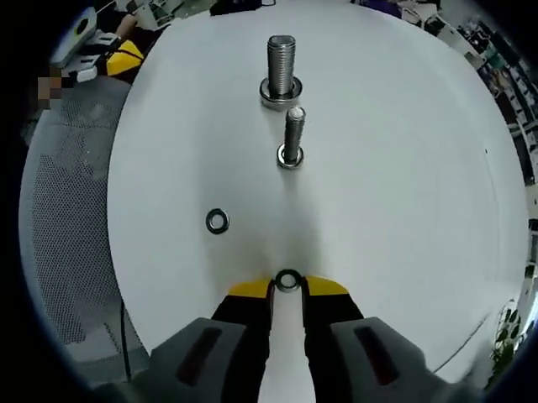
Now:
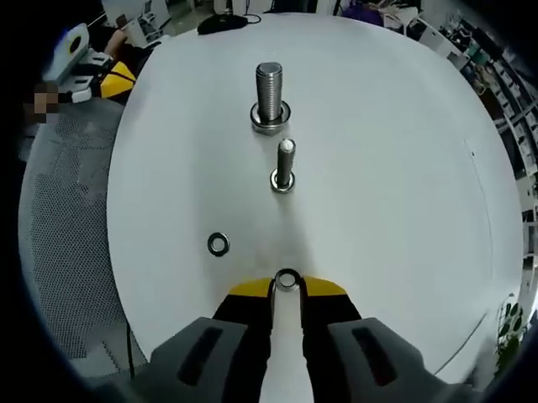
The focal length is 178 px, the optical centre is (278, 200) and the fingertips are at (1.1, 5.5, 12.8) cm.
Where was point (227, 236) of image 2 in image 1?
[227, 213]
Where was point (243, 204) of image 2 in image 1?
[246, 180]
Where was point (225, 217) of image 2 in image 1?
[227, 194]
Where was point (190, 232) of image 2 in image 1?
[190, 211]
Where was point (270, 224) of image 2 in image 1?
[274, 202]
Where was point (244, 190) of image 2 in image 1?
[248, 165]
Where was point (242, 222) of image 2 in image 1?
[244, 199]
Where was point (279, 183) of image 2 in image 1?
[286, 158]
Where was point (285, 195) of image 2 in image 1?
[292, 171]
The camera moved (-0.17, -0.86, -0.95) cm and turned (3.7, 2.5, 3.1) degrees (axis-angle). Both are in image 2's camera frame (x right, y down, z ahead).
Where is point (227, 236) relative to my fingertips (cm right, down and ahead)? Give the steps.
Match in image 1: (227, 213)
Lens distortion: small
Without the rotation = (227, 213) rotated by (-3.7, -2.5, -3.1) degrees = (219, 228)
Parallax in x = 219 - 227 = -8 px, too small to triangulate
Depth by eye ≈ 13.7 cm
Right of the camera ≈ -4.1 cm
Down from the camera ≈ 2.9 cm
Offset = (right, down, depth) - fingertips = (-4.1, 2.9, 13.7) - (1.1, 5.5, 12.8) = (-5.2, -2.6, 0.9) cm
Between the fingers? no
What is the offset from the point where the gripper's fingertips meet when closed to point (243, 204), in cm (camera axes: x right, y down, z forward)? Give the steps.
Match in image 1: (246, 180)
Lens distortion: small
Without the rotation = (246, 180) rotated by (-3.7, -2.5, -3.1) degrees = (237, 193)
Parallax in y = 193 - 204 = -11 px
Pixels from centre = 193 - 200 = -7 px
Depth = (focal length × move down - pixels from centre × move ahead) / parallax = (178 × (-0.86) - (-7) × (-0.95)) / (-11) = (-153.08 - 6.65) / (-11) = -159.73 / (-11) = 14.5 cm
Right of the camera = (x - centre x) × depth / focal length = (243 - 278) × 14.5 / 178 = -2.9 cm
Down from the camera = (y - centre y) × depth / focal length = (204 - 200) × 14.5 / 178 = 0.3 cm
Offset = (right, down, depth) - fingertips = (-2.9, 0.3, 14.5) - (1.1, 5.5, 12.8) = (-4.0, -5.2, 1.7) cm
Between the fingers? no
